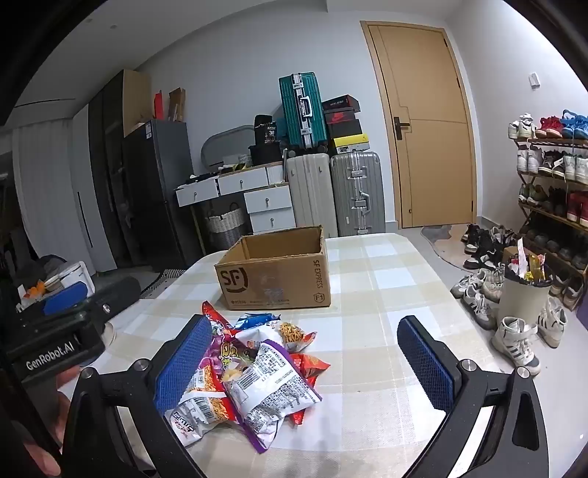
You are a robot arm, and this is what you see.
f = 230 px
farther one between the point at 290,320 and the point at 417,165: point at 417,165
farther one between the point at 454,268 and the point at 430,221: point at 430,221
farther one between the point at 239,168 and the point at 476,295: point at 239,168
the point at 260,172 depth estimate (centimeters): 174
